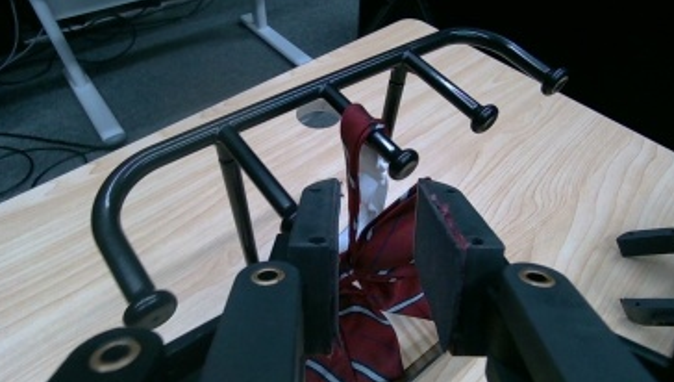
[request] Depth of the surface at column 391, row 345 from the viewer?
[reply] Estimated at 24.9 centimetres.
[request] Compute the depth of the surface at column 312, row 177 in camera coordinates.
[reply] The camera is 38.1 centimetres from the surface at column 312, row 177.
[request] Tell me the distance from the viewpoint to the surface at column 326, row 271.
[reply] The depth is 7.7 centimetres.
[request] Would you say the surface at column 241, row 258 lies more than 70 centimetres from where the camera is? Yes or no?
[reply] no
